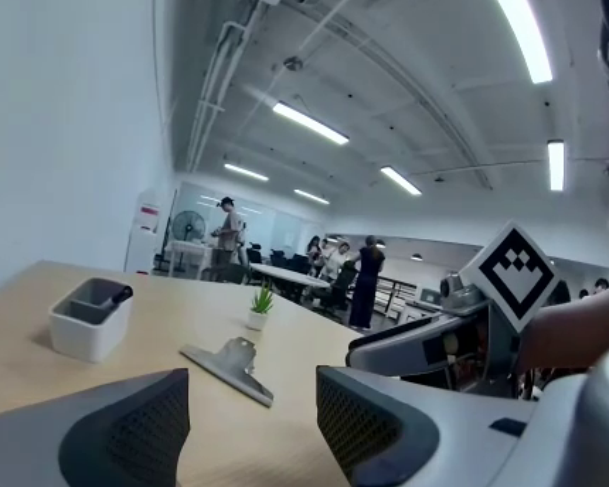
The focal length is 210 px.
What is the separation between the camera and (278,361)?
1.262 feet

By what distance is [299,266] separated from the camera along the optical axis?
4.45 meters

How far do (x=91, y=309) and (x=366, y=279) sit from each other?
3738 millimetres

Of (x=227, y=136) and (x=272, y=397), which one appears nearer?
(x=272, y=397)

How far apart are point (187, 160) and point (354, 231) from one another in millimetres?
4627

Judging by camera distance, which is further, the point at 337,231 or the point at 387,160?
the point at 337,231

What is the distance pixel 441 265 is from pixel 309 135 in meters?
4.54

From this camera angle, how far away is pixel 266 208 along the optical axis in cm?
534.4

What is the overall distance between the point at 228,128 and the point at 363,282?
4.56m

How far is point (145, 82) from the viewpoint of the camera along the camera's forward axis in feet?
3.66

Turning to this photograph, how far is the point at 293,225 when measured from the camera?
549.7 cm

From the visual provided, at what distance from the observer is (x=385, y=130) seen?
3958 mm

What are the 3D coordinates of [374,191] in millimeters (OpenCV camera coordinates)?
(2049, -1498, 6256)

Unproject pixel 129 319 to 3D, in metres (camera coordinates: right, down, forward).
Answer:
(-0.352, 0.153, 0.327)

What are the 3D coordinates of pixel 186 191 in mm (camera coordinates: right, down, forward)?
(-2804, -1319, 4622)

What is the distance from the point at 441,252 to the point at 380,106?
12.857 ft

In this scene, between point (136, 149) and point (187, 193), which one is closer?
point (136, 149)

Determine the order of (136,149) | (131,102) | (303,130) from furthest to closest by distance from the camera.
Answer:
(303,130)
(136,149)
(131,102)

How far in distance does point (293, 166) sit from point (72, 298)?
589.8 cm

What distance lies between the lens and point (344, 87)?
3092 millimetres

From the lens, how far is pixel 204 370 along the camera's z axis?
275 millimetres

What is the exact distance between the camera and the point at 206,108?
2715 millimetres

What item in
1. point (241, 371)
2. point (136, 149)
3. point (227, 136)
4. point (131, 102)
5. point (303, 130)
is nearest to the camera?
point (241, 371)
